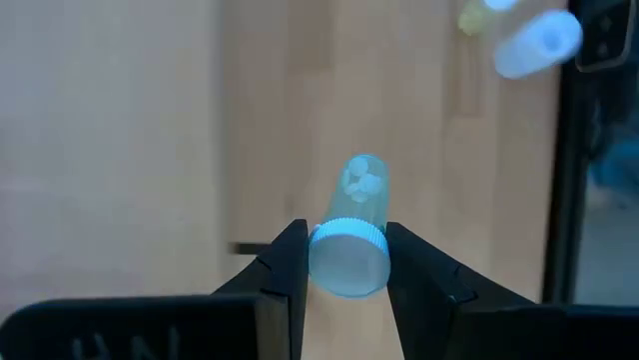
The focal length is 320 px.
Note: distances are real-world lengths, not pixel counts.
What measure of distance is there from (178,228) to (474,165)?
0.245 meters

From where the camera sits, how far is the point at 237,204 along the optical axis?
31.4 centimetres

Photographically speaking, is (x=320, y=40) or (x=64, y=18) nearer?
(x=64, y=18)

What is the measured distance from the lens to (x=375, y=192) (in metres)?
0.128

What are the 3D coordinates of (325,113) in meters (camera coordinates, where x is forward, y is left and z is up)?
(0.293, -0.003, 0.063)

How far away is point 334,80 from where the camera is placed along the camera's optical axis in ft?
0.947

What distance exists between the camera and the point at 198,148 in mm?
159

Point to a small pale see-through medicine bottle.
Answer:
(361, 188)

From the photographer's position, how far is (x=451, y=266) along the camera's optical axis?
7.1 centimetres

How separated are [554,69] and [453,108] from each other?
3.46 inches

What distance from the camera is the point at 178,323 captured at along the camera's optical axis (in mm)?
35

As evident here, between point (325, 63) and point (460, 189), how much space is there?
16.5cm

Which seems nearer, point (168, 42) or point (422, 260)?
point (422, 260)

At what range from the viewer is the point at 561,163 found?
0.279 meters

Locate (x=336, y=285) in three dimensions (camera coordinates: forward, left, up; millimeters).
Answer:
(97, -4, -31)

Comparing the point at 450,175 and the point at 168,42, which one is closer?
the point at 168,42

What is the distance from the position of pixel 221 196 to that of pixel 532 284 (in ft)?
0.962

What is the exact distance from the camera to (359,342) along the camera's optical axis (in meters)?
0.320
